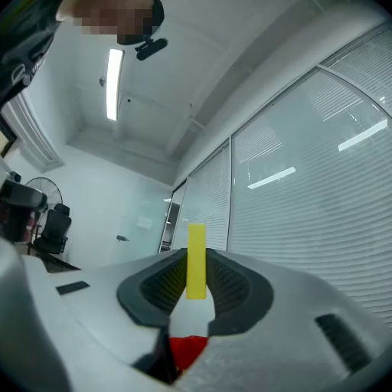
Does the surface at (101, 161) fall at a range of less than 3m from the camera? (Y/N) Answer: Y
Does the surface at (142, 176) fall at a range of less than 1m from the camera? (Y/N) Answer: N
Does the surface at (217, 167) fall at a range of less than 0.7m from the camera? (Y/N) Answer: N
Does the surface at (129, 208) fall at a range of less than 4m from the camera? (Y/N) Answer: Y
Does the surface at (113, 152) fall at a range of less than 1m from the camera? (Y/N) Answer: N
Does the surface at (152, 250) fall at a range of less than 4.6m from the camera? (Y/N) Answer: Y
